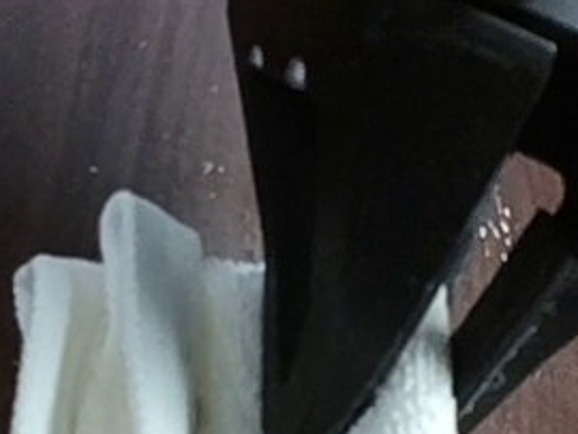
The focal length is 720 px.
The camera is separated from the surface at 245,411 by 11.1 cm.
